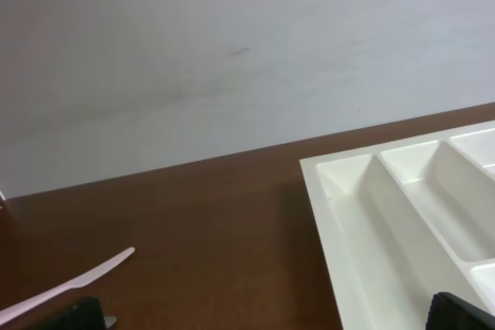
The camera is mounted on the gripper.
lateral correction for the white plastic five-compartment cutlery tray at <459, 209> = Right.
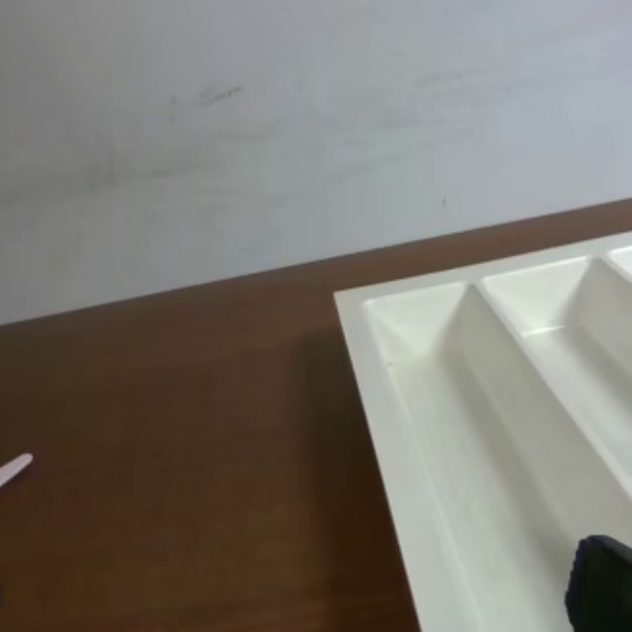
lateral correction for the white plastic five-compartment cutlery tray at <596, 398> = Right.
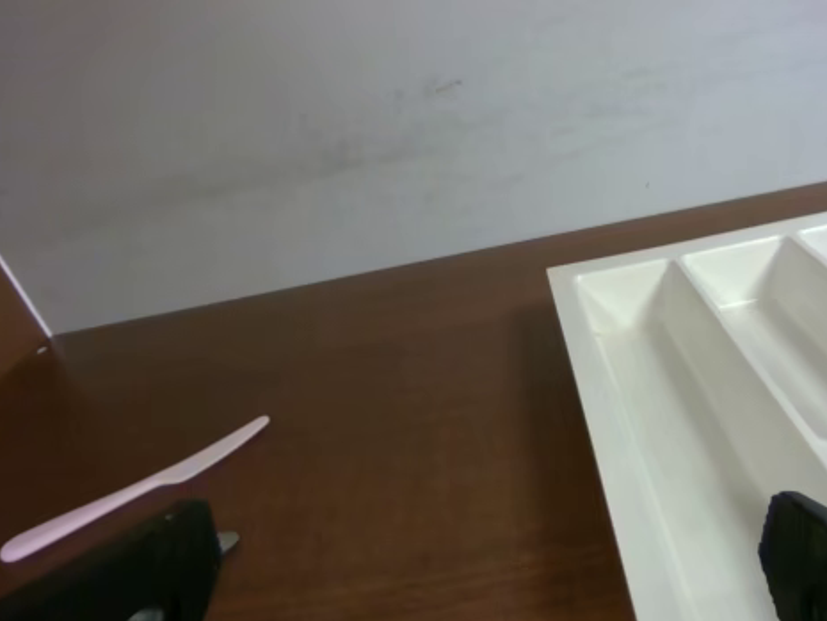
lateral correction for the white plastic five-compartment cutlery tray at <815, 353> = Right.
